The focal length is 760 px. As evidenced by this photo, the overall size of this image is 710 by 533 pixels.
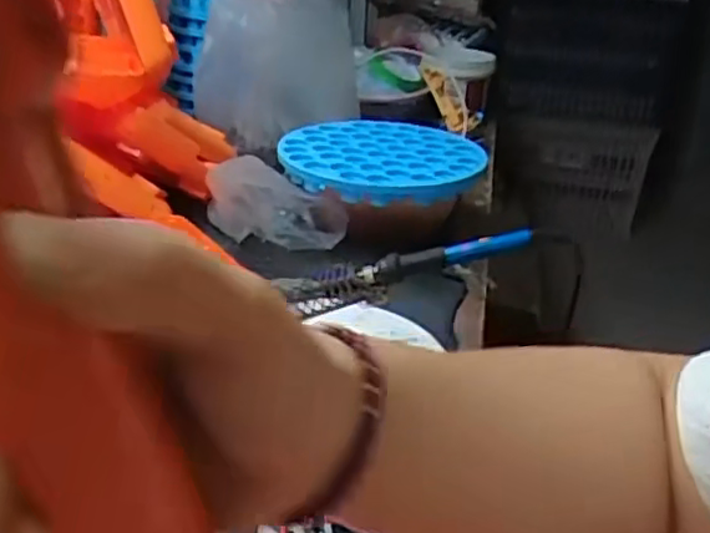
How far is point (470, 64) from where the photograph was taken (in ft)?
4.256

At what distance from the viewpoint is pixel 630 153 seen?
2.519 m

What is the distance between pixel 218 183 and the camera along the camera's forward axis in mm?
726

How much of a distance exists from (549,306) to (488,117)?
738 mm

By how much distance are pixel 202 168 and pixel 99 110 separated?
0.126 metres

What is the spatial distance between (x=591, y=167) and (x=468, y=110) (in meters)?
1.416

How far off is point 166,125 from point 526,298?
115.8cm

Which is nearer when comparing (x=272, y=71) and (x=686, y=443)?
(x=686, y=443)

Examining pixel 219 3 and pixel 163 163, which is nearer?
pixel 163 163

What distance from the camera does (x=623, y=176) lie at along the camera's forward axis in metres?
2.527

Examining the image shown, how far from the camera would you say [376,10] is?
1629mm

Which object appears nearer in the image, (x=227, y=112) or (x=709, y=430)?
(x=709, y=430)

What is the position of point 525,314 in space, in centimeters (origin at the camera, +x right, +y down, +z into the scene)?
(40.1, 11.3, 179.4)

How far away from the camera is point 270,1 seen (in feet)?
2.998

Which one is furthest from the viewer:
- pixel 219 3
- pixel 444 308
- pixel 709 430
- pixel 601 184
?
pixel 601 184

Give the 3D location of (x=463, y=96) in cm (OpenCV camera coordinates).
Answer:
(17.8, -27.7, 123.9)

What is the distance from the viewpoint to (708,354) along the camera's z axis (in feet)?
1.063

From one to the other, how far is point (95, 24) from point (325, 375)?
0.909 metres

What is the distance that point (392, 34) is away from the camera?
1585 millimetres

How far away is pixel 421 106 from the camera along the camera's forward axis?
48.09 inches

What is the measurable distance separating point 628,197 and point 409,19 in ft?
4.215

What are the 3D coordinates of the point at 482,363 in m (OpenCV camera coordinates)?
(0.050, 0.038, 0.295)

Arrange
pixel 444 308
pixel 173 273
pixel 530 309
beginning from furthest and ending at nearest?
pixel 530 309
pixel 444 308
pixel 173 273
